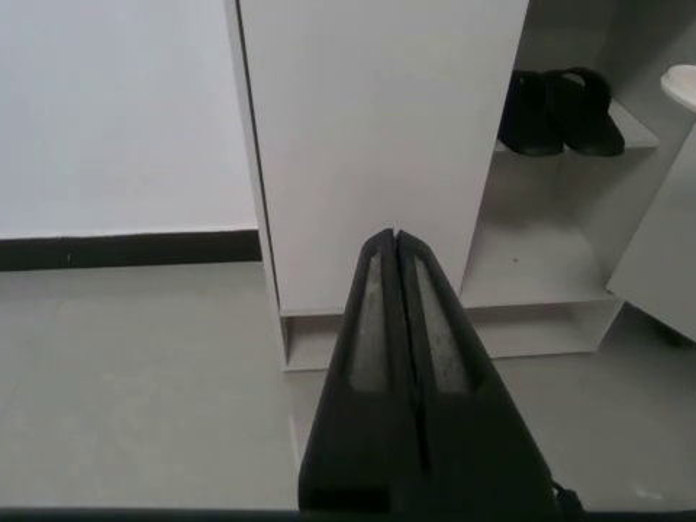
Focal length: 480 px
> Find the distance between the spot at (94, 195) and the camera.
83.9cm
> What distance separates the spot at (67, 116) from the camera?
74.6cm
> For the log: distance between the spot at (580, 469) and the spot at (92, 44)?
92.9cm
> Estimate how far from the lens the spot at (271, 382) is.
76.7cm
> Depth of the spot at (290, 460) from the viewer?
67.9cm
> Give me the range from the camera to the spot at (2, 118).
74.1cm
